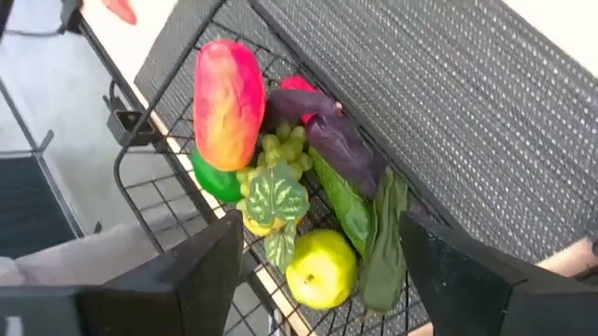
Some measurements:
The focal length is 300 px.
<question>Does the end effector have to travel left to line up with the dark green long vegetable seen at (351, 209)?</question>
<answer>No</answer>
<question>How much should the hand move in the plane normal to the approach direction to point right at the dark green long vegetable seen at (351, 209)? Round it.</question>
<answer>Right 4 centimetres / down 8 centimetres</answer>
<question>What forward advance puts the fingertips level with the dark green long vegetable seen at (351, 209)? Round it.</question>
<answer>16 centimetres</answer>
